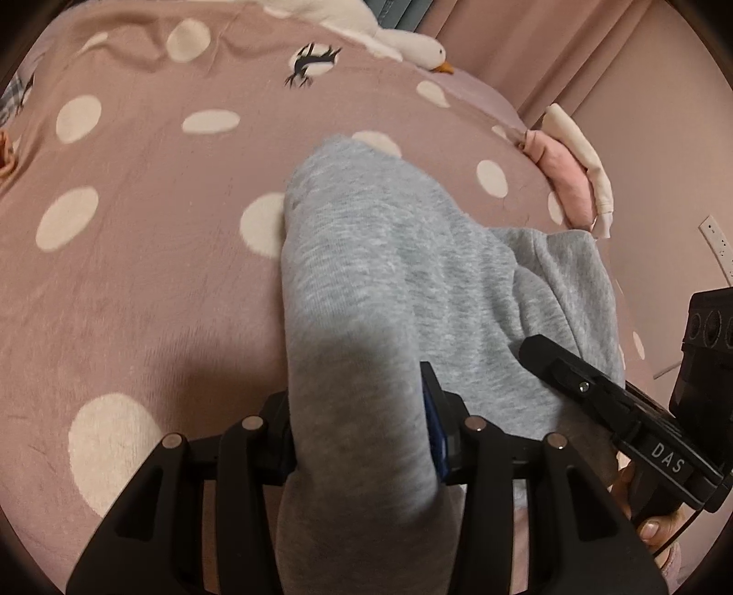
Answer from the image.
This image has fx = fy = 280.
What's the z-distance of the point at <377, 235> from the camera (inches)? Around 4.1 inches
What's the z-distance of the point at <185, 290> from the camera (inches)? Around 5.4 inches
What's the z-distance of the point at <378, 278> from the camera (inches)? Around 3.5 inches
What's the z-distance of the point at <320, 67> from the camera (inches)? Around 11.4 inches
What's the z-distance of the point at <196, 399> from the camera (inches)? Around 4.4 inches
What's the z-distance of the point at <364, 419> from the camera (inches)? Around 2.6 inches
